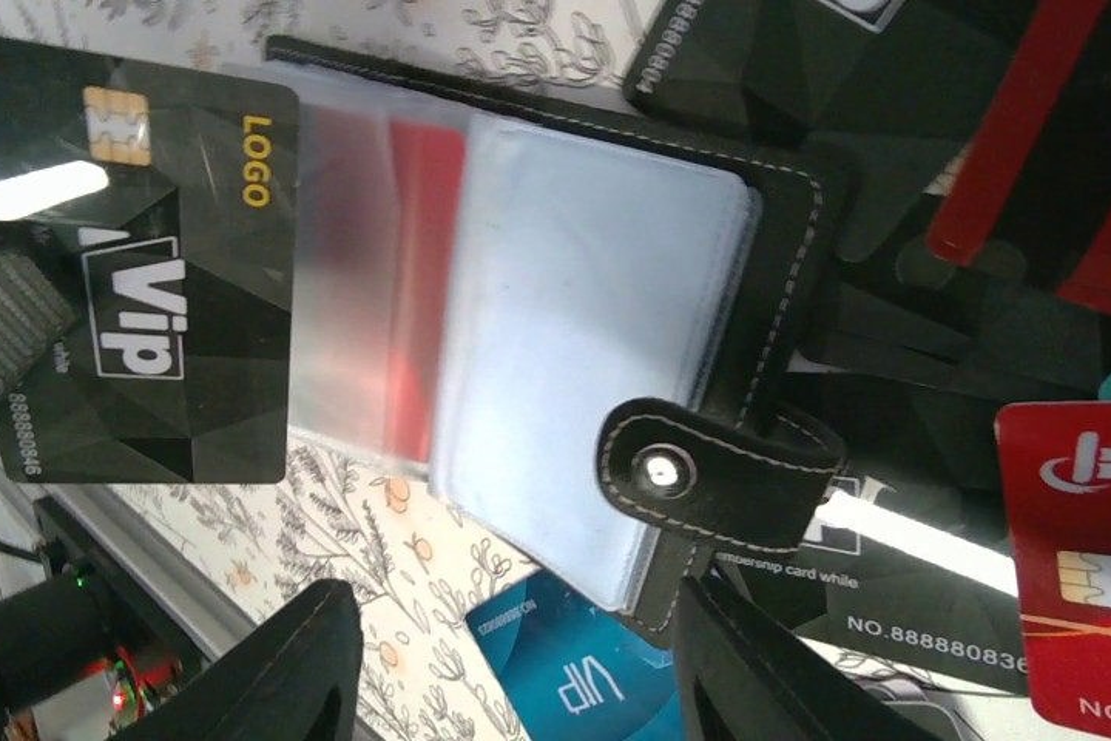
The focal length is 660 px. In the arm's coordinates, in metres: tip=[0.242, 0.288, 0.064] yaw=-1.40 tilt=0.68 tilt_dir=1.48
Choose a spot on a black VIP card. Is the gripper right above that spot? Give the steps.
Black VIP card: at (135, 153)
Where the gripper would land: (691, 482)
Offset right in the picture: about -0.066 m
Offset up in the picture: about 0.065 m
Picture right, in the arm's axes = (cos(yaw), sin(yaw)) = (cos(-1.40), sin(-1.40)) = (0.170, -0.985)
Picture up, in the arm's axes = (-sin(yaw), cos(yaw)) = (0.985, 0.170)
Move = offset right * picture right + offset up * picture up = -0.066 * (0.170, -0.985) + 0.065 * (0.985, 0.170) = (0.053, 0.076) m
Target = tip + move = (0.242, 0.288) + (0.053, 0.076) = (0.295, 0.364) m
Length of the move = sqrt(0.053^2 + 0.076^2) = 0.093 m
Lined up (within 0.02 m)? 0.093 >= 0.02, so no
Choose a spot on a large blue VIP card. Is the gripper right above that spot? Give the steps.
Large blue VIP card: at (588, 680)
Where the gripper would land: (691, 482)
Offset right in the picture: about -0.024 m
Offset up in the picture: about -0.061 m
Picture right, in the arm's axes = (cos(yaw), sin(yaw)) = (cos(-1.40), sin(-1.40)) = (0.170, -0.985)
Picture up, in the arm's axes = (-sin(yaw), cos(yaw)) = (0.985, 0.170)
Move = offset right * picture right + offset up * picture up = -0.024 * (0.170, -0.985) + (-0.061) * (0.985, 0.170) = (-0.064, 0.013) m
Target = tip + move = (0.242, 0.288) + (-0.064, 0.013) = (0.178, 0.301) m
Length of the move = sqrt((-0.064)^2 + 0.013^2) = 0.065 m
Lined up (within 0.02 m)? 0.065 >= 0.02, so no
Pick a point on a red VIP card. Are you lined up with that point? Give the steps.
Red VIP card: at (1079, 448)
Where the gripper would land: (691, 482)
Offset right in the picture: about 0.058 m
Offset up in the picture: about 0.023 m
Picture right, in the arm's axes = (cos(yaw), sin(yaw)) = (cos(-1.40), sin(-1.40)) = (0.170, -0.985)
Picture up, in the arm's axes = (-sin(yaw), cos(yaw)) = (0.985, 0.170)
Move = offset right * picture right + offset up * picture up = 0.058 * (0.170, -0.985) + 0.023 * (0.985, 0.170) = (0.033, -0.053) m
Target = tip + move = (0.242, 0.288) + (0.033, -0.053) = (0.275, 0.235) m
Length of the move = sqrt(0.033^2 + (-0.053)^2) = 0.062 m
Lined up (within 0.02 m)? 0.062 >= 0.02, so no
